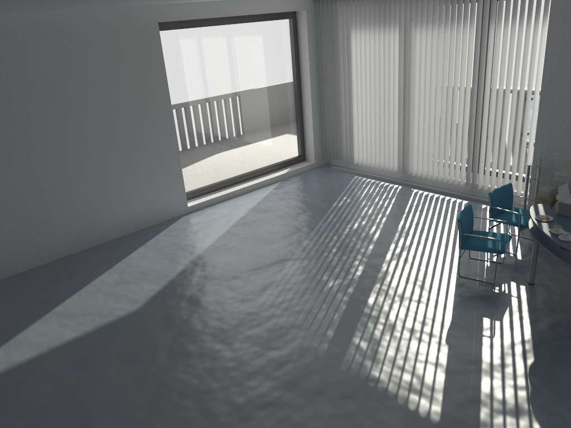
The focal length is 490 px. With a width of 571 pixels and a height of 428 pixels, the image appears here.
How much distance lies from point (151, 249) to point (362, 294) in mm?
3158

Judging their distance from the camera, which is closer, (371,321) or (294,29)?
(371,321)

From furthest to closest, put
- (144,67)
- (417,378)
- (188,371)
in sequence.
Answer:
(144,67)
(188,371)
(417,378)

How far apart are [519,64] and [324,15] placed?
3688 mm

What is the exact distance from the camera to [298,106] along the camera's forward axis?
969 cm

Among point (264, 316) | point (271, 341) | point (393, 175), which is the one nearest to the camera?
point (271, 341)

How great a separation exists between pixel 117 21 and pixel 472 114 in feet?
17.3

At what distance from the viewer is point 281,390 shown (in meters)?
4.17

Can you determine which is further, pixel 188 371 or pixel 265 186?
pixel 265 186

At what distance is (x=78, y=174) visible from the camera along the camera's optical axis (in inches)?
270

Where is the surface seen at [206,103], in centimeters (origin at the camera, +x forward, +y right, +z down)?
(836, -133, -186)

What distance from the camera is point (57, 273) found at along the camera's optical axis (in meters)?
6.51

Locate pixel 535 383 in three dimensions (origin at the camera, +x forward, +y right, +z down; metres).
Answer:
(4.03, 2.04, 1.38)

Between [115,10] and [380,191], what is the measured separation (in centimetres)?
491

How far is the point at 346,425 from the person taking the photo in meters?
3.78

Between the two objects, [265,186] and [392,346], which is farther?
[265,186]

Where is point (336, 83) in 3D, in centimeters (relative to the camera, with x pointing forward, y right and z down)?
(921, 95, -242)

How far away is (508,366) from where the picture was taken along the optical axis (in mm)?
4238

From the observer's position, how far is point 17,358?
487 centimetres

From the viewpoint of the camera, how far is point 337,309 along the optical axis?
5.24 metres

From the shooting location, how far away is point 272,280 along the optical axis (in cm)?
591

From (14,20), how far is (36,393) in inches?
170

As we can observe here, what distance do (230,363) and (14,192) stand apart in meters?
3.85
